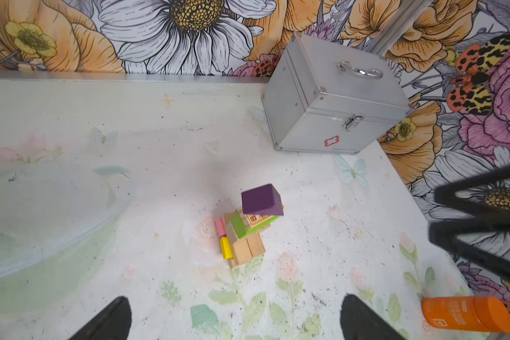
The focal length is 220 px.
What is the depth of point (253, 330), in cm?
33.0
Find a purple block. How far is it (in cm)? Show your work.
Location: (260, 199)
Opposite edges: (261, 186), (263, 215)
Apparent size = sqrt((263 - 261)^2 + (215 - 186)^2) = 29 px
Real size ≈ 3.4 cm
Distance = focal length * real size / apparent size = 220 * 3.4 / 29 = 25.8 cm
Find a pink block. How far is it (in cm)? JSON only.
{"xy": [218, 220], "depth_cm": 35.7}
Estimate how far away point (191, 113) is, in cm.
46.6
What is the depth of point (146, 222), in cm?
34.5
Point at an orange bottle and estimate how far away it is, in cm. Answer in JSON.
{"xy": [454, 313], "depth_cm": 39.5}
